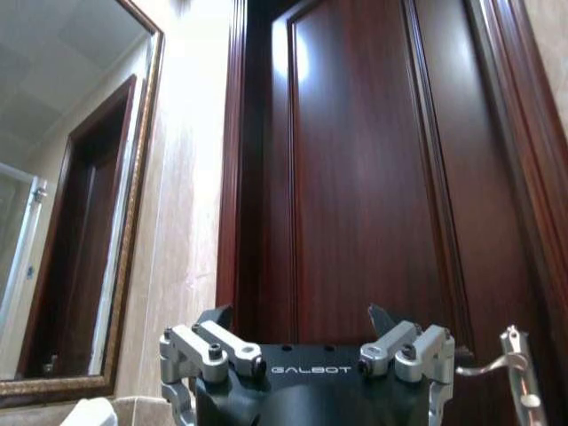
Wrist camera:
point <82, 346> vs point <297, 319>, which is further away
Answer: point <82, 346>
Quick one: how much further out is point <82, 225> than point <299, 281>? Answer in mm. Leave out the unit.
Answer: 906
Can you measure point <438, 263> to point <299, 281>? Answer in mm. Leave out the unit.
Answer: 365
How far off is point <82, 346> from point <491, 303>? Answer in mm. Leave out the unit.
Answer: 1706
